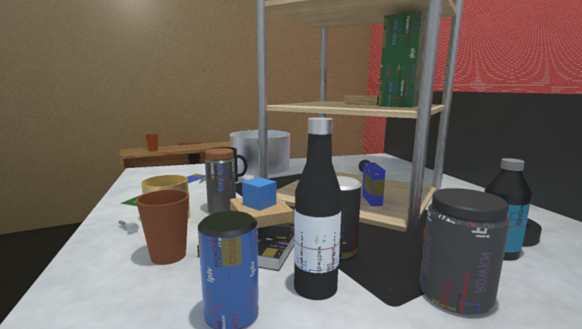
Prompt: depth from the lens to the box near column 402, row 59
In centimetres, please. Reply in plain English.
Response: 68.8 cm from the camera.

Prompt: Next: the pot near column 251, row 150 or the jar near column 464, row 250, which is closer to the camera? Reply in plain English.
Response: Closer: the jar

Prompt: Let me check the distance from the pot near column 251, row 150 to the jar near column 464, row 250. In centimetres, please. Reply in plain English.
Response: About 70.9 cm.

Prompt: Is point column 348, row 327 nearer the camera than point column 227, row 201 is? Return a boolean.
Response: True

